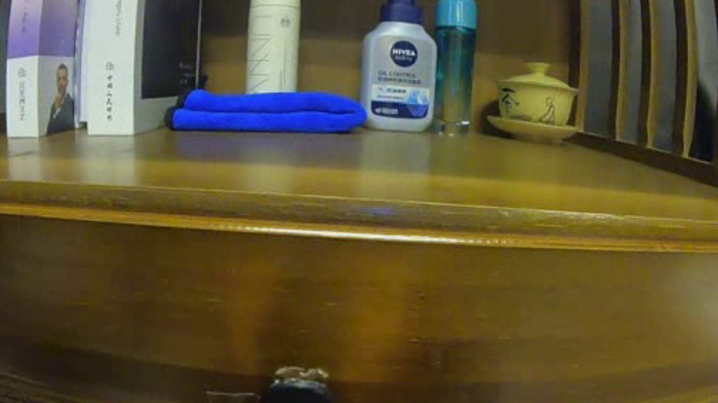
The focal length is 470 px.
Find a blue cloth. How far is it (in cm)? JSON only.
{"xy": [214, 113], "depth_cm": 30.6}
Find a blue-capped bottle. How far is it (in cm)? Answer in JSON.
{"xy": [455, 13], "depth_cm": 33.2}
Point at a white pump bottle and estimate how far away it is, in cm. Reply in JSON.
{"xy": [271, 77], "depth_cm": 36.6}
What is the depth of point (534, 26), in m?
0.401
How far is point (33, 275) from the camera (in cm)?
13.9
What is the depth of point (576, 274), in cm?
12.6
